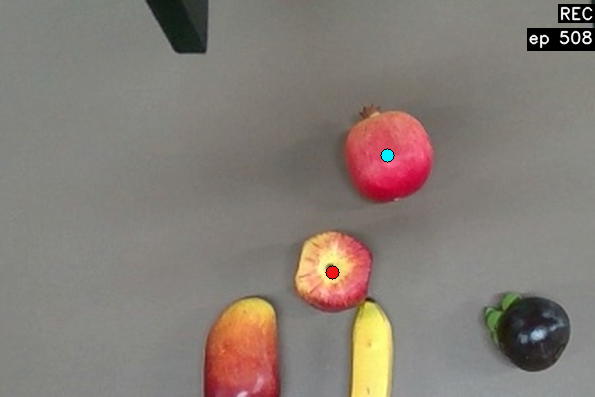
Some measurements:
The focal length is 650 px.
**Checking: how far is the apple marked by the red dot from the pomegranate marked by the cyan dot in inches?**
4

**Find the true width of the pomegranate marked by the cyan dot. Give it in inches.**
3

